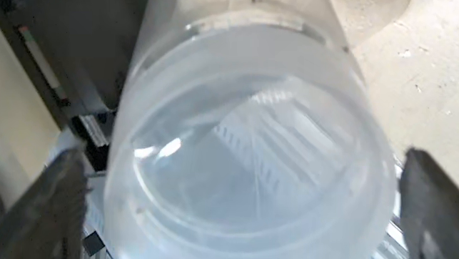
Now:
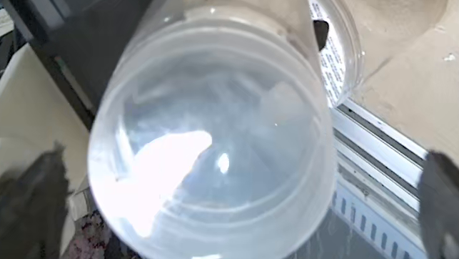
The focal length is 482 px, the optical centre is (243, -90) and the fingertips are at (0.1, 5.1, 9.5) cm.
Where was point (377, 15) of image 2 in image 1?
[341, 3]
